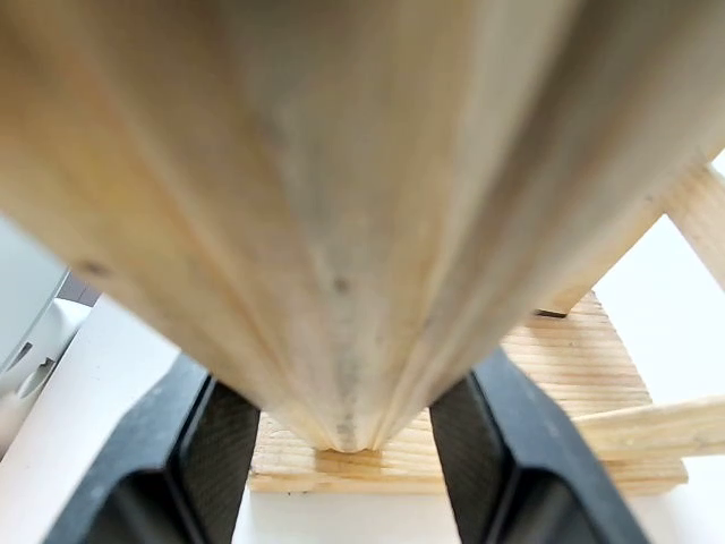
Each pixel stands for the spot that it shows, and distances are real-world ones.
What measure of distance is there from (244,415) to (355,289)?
0.161ft

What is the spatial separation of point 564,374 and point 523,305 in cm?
17.8

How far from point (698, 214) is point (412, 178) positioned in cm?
17.9

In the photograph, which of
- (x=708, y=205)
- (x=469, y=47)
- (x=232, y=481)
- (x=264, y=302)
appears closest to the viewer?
(x=469, y=47)

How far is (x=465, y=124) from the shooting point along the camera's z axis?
0.105 feet

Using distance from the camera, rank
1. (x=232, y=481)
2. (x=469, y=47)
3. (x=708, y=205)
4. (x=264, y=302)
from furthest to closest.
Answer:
1. (x=708, y=205)
2. (x=232, y=481)
3. (x=264, y=302)
4. (x=469, y=47)

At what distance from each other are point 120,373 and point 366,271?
230 millimetres

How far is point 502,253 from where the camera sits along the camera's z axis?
0.147 feet

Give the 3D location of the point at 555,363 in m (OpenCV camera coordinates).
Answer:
(0.118, 0.042, 0.203)

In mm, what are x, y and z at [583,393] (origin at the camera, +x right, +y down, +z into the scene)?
(128, 57, 192)

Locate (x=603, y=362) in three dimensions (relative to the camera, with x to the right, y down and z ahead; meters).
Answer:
(0.147, 0.041, 0.204)

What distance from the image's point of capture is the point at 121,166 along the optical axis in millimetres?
34

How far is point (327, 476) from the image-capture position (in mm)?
158

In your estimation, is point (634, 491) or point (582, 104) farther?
point (634, 491)

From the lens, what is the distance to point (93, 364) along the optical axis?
0.217 m

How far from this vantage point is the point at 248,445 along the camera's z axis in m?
0.082

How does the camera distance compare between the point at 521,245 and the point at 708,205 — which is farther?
the point at 708,205

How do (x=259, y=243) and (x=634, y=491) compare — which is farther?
(x=634, y=491)

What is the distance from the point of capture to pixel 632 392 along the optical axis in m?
0.193

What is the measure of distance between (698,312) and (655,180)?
12.56 inches

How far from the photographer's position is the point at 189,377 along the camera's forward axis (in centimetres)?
6.6

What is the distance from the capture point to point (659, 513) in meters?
0.182
